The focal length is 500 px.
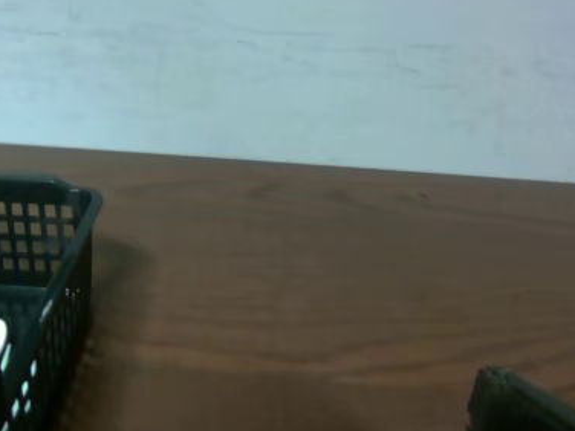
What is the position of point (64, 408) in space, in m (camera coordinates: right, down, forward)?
(-0.131, 0.114, 0.277)

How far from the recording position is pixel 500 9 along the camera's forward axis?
1.745 feet

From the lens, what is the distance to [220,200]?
0.519 metres

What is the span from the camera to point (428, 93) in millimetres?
573

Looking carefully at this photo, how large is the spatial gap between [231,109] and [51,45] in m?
0.212

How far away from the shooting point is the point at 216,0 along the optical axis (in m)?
0.508

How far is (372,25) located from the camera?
53.1cm

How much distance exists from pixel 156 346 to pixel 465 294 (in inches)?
9.99

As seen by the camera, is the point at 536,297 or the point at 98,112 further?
the point at 98,112

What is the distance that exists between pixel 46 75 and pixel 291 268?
0.361m

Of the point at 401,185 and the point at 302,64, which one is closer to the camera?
the point at 302,64

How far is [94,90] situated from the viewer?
55.0 centimetres

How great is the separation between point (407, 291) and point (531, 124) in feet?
1.003

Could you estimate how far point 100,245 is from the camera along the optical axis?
425 millimetres

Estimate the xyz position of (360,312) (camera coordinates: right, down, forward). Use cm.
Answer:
(5.5, 7.4, 38.9)

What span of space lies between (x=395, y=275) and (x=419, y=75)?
245 mm

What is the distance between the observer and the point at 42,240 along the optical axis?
1.124 ft

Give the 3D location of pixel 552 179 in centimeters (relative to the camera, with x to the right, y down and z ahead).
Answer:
(32.1, -4.4, 64.2)

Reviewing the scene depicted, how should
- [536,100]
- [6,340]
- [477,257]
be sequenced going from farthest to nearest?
[536,100]
[477,257]
[6,340]

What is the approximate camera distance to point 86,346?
1.057ft

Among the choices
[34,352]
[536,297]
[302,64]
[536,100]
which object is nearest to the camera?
[34,352]

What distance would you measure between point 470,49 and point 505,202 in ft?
0.568
